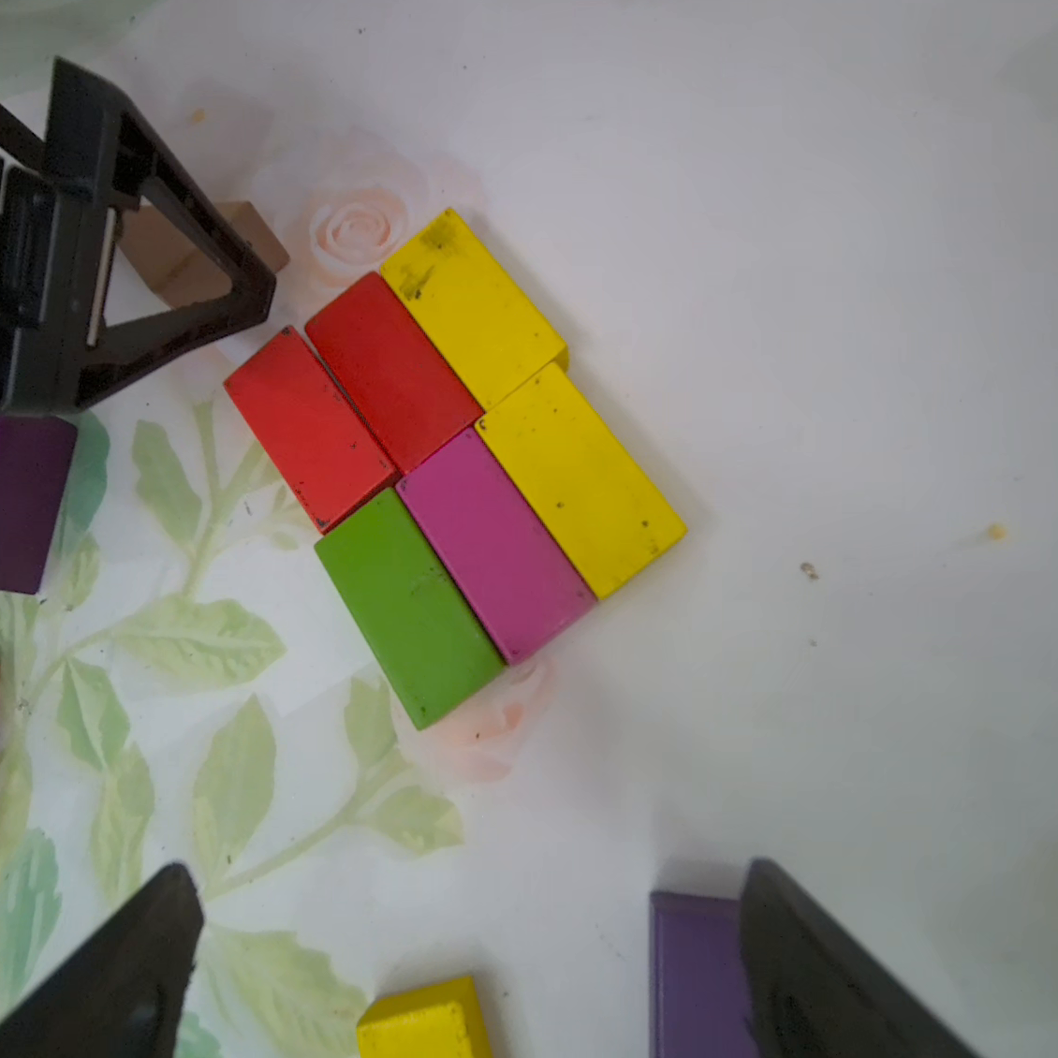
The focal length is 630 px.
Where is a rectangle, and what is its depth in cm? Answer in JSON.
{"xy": [316, 440], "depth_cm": 19.4}
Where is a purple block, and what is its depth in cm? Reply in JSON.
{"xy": [522, 588], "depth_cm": 17.4}
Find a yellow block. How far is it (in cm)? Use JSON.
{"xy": [492, 334], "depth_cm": 19.0}
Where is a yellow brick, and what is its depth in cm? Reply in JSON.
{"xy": [417, 1029], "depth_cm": 16.1}
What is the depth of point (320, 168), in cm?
23.1
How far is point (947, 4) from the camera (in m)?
0.198
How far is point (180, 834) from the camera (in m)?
0.196
